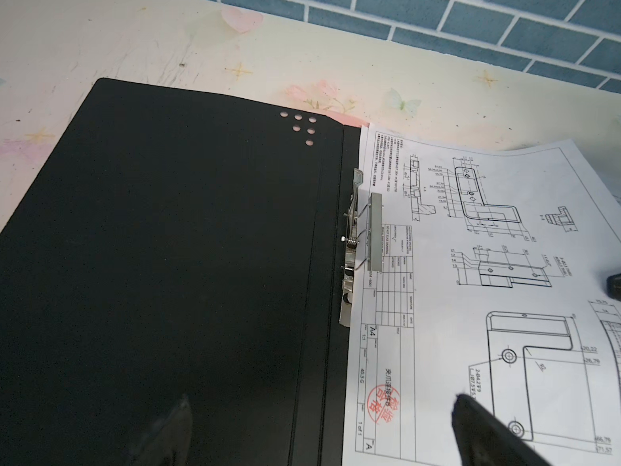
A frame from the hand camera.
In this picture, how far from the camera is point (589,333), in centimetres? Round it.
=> 18 centimetres
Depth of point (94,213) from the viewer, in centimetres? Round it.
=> 22 centimetres
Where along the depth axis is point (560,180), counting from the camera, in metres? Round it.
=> 0.27 metres
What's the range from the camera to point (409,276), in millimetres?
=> 224 millimetres
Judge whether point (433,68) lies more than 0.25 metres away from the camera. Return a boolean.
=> true
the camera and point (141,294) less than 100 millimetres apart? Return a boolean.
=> false
